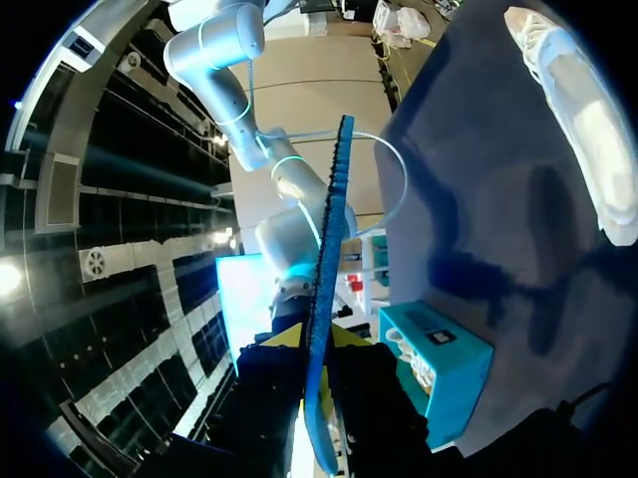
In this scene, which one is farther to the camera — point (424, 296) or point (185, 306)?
point (185, 306)

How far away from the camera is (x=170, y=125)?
3.79m

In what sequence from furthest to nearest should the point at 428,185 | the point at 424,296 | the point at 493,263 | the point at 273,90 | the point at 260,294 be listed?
1. the point at 273,90
2. the point at 260,294
3. the point at 424,296
4. the point at 428,185
5. the point at 493,263

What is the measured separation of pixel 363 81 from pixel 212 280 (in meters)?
6.01

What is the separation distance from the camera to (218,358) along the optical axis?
5332 millimetres

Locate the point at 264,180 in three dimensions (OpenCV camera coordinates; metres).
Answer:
(-0.533, -0.644, 2.037)

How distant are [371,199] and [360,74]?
1.55 m

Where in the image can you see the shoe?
[588,119]

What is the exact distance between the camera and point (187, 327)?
4.37 meters

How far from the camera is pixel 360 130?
1962 mm

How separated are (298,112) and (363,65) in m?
1.07

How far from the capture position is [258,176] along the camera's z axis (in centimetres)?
202.8

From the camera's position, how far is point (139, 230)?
322.6cm

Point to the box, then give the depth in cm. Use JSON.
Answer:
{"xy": [439, 368], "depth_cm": 25.7}

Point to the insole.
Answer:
[324,299]

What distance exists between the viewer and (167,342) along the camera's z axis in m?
3.59

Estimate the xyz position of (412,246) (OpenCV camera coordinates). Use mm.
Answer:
(316, 8, 652)

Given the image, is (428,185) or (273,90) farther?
(273,90)

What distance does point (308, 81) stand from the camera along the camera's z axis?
1.85 meters

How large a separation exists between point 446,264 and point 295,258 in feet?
1.21
